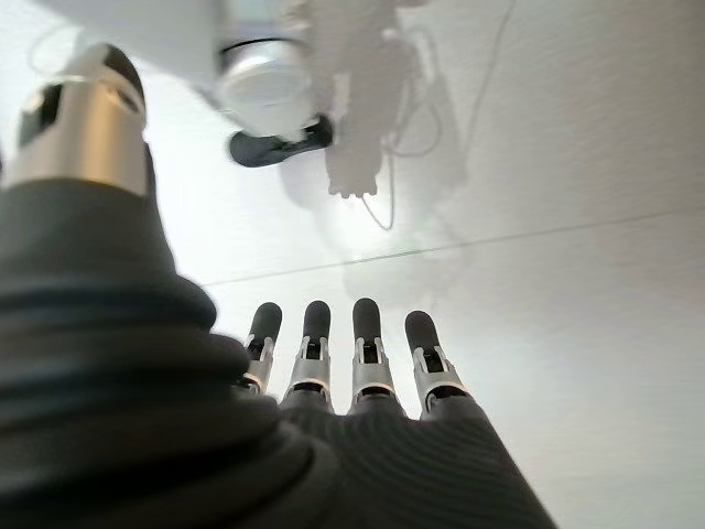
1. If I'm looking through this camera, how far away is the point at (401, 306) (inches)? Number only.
26
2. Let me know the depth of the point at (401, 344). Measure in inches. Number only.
26
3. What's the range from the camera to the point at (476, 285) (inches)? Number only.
25
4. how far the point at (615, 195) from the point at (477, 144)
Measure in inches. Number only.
10
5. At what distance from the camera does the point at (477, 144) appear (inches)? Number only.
23
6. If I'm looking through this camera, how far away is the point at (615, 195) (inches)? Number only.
23
